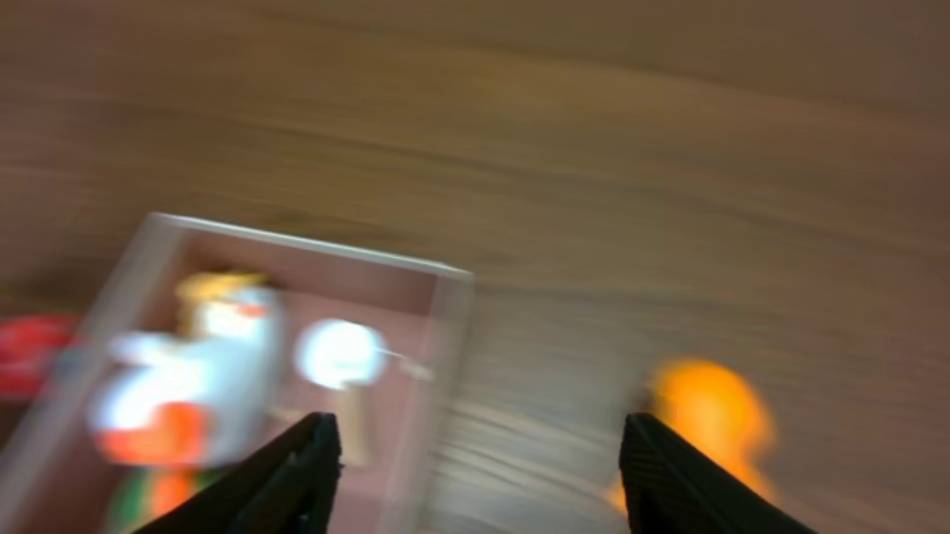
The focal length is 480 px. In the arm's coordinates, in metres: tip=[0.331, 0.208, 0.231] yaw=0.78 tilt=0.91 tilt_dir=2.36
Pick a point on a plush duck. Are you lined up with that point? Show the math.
Plush duck: pixel (180, 410)
Spot straight below the gripper: (475, 493)
Offset right in the picture ≈ -0.164 m
Offset up in the picture ≈ 0.037 m
Picture right, in the arm's axes = (cos(yaw), sin(yaw)) = (cos(0.78), sin(0.78)) = (0.711, 0.703)
Picture up, in the arm's axes = (-sin(yaw), cos(yaw)) = (-0.703, 0.711)
Move = offset right * picture right + offset up * picture up = -0.164 * (0.711, 0.703) + 0.037 * (-0.703, 0.711) = (-0.143, -0.089) m
New position = tip + move = (0.331, 0.208) + (-0.143, -0.089) = (0.188, 0.119) m
Length of the move = sqrt((-0.143)^2 + (-0.089)^2) = 0.168 m
Lined up (within 0.02 m)? 0.168 >= 0.02, so no
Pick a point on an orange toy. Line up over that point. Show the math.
Orange toy: pixel (710, 407)
Spot straight below the gripper: (475, 493)
Offset right in the picture ≈ 0.136 m
Offset up in the picture ≈ 0.044 m
Picture right, in the arm's axes = (cos(yaw), sin(yaw)) = (cos(0.78), sin(0.78)) = (0.711, 0.703)
Picture up, in the arm's axes = (-sin(yaw), cos(yaw)) = (-0.703, 0.711)
Move = offset right * picture right + offset up * picture up = 0.136 * (0.711, 0.703) + 0.044 * (-0.703, 0.711) = (0.066, 0.127) m
New position = tip + move = (0.331, 0.208) + (0.066, 0.127) = (0.397, 0.335) m
Length of the move = sqrt(0.066^2 + 0.127^2) = 0.143 m
Lined up to begin with (within 0.02 m)? 0.143 >= 0.02, so no
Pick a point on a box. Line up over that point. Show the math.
Box: pixel (397, 294)
Spot straight below the gripper: (475, 493)
Offset right in the picture ≈ -0.056 m
Offset up in the picture ≈ 0.127 m
Picture right, in the arm's axes = (cos(yaw), sin(yaw)) = (cos(0.78), sin(0.78)) = (0.711, 0.703)
Picture up, in the arm's axes = (-sin(yaw), cos(yaw)) = (-0.703, 0.711)
Move = offset right * picture right + offset up * picture up = -0.056 * (0.711, 0.703) + 0.127 * (-0.703, 0.711) = (-0.129, 0.051) m
New position = tip + move = (0.331, 0.208) + (-0.129, 0.051) = (0.202, 0.259) m
Length of the move = sqrt((-0.129)^2 + 0.051^2) = 0.139 m
Lined up to begin with (within 0.02 m)? 0.139 >= 0.02, so no
